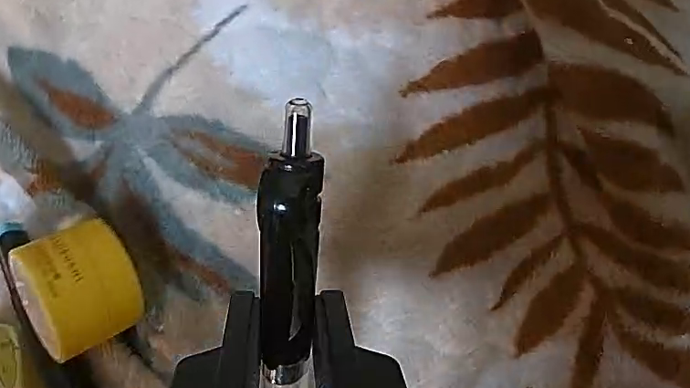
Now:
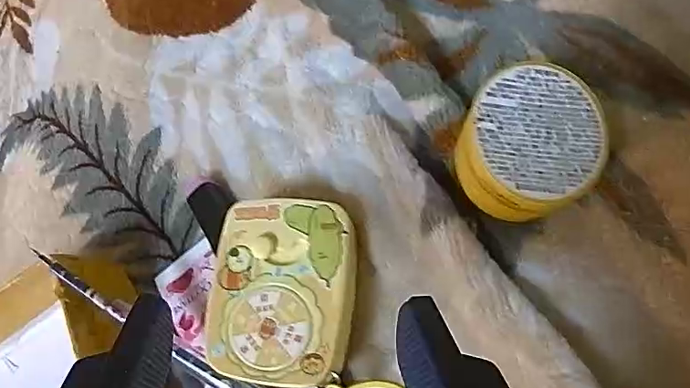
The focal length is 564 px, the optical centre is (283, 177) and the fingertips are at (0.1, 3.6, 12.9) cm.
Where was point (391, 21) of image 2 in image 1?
[28, 158]
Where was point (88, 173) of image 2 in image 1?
out of view
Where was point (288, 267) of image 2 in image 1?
out of view
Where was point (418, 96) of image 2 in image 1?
[57, 220]
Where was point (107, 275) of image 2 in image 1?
out of view
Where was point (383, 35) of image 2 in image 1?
[24, 172]
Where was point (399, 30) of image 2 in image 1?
[33, 165]
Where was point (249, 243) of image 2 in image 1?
out of view
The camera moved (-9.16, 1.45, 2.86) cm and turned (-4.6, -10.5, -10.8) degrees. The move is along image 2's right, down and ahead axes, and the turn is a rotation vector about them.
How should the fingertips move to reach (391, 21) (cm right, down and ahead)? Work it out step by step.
Same point in image 1: (28, 158)
Lens distortion: too large to triangulate
Depth by eye ≈ 18.4 cm
Right of the camera ≈ 3.7 cm
Down from the camera ≈ -5.3 cm
Offset = (right, down, depth) - fingertips = (3.7, -5.3, 18.4) - (0.1, 3.6, 12.9) = (3.6, -8.9, 5.5) cm
Is that point where the fingertips would close? no
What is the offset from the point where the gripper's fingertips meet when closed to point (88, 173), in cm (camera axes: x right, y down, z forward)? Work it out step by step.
Same point in image 1: out of view, so can't triangulate
Depth by eye ≈ 26.6 cm
Right of the camera ≈ -9.6 cm
Down from the camera ≈ -0.2 cm
Offset = (right, down, depth) - fingertips = (-9.6, -0.2, 26.6) - (0.1, 3.6, 12.9) = (-9.7, -3.8, 13.7) cm
Is that point where the fingertips would close? no
